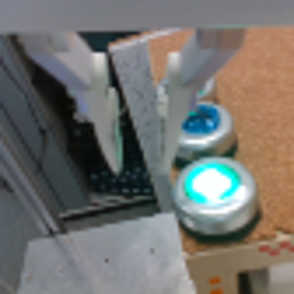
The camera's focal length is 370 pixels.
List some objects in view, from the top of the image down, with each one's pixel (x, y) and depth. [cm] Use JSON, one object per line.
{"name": "gray metal plate", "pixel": [131, 61], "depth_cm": 126.0}
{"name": "round silver push light", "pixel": [208, 131], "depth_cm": 34.2}
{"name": "round silver push light", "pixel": [211, 194], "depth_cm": 28.6}
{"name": "gray metal plate", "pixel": [134, 257], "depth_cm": 79.4}

